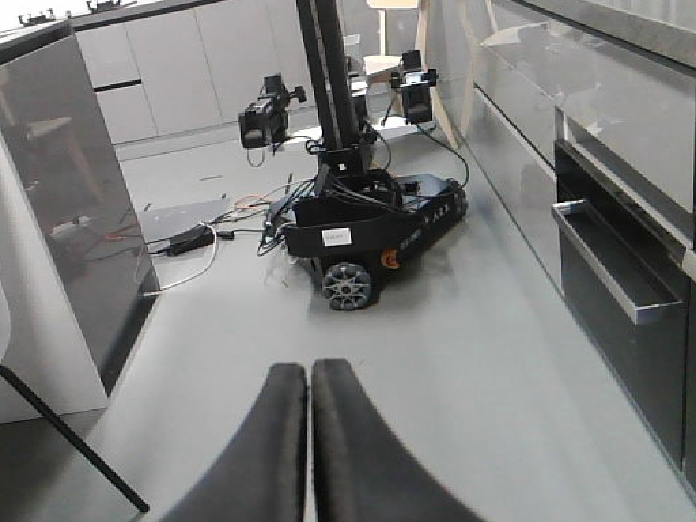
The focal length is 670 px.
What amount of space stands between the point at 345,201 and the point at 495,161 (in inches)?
24.43

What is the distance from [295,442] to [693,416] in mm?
1130

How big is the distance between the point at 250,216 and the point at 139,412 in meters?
1.222

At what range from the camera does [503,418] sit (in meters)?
1.450

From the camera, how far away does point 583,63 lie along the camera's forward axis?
113.9 centimetres

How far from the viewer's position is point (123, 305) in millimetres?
1966

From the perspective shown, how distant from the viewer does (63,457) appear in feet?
5.205

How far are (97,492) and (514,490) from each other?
0.873m

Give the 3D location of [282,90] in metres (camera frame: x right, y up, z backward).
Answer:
(-0.227, 0.587, -2.284)

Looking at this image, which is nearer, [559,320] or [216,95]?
[559,320]

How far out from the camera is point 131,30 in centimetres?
359.4

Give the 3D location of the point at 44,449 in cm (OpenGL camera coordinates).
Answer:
(-74.3, -46.1, -162.7)

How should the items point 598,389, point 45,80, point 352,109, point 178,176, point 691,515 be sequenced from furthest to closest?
1. point 178,176
2. point 352,109
3. point 45,80
4. point 598,389
5. point 691,515

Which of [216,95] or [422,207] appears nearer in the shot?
[422,207]

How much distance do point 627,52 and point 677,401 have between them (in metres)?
0.556

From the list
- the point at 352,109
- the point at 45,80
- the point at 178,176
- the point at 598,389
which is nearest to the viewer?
the point at 598,389

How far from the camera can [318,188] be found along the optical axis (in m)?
2.000

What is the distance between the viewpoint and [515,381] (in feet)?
5.079

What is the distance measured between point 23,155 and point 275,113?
0.898 meters

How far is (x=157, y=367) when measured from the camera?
1862 mm

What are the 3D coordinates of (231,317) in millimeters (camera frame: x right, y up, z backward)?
(-356, -174, -2043)

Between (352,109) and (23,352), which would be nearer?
(23,352)

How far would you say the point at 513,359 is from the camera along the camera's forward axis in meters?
1.622
